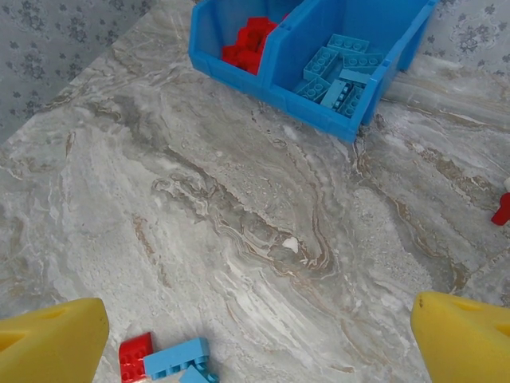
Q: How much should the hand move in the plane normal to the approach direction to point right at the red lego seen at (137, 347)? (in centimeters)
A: Left: 13.4 centimeters, then down: 23.4 centimeters.
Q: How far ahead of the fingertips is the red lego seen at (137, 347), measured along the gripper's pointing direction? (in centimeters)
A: ~17.1 centimeters.
